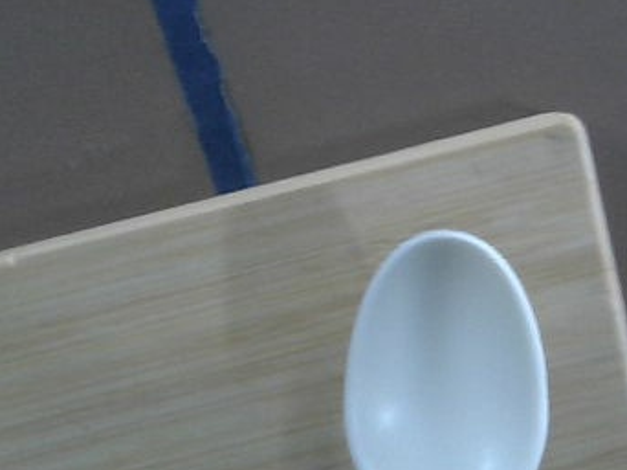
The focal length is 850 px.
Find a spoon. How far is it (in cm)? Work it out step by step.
Position in the image: (446, 369)
Endpoints: (345, 429), (545, 429)
Size in pixels = 545 − 345 = 200 px
Real size ≈ 3.6 cm
Distance = focal length × real size / size in pixels = 850 × 3.6 / 200 = 15.3 cm
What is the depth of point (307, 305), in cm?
17.8
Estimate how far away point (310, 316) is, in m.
0.178
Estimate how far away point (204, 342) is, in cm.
17.8
